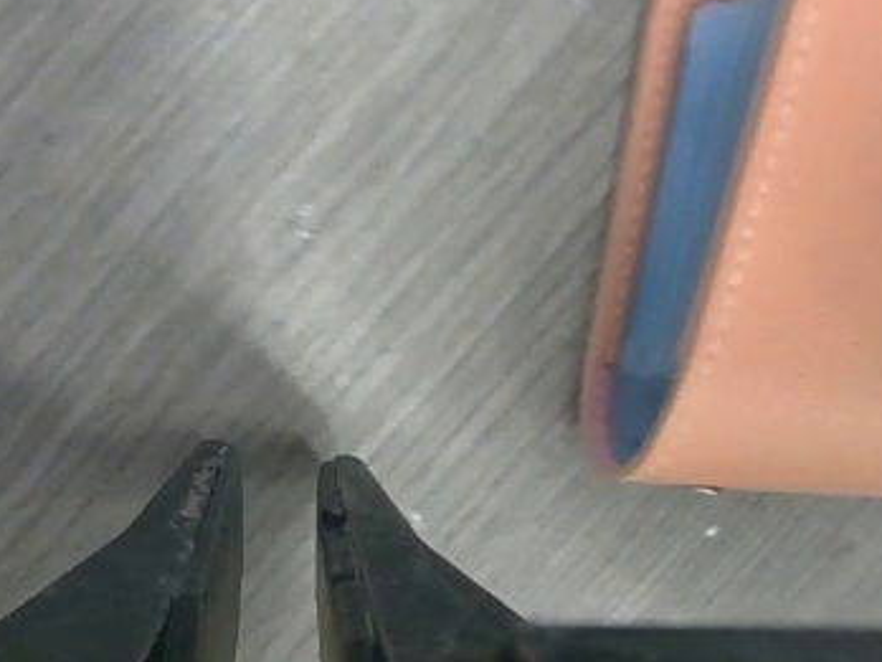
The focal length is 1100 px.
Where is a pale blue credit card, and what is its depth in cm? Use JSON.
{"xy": [728, 31], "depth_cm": 14.6}
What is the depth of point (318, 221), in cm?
14.7
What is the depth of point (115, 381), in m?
0.146
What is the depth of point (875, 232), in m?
0.142
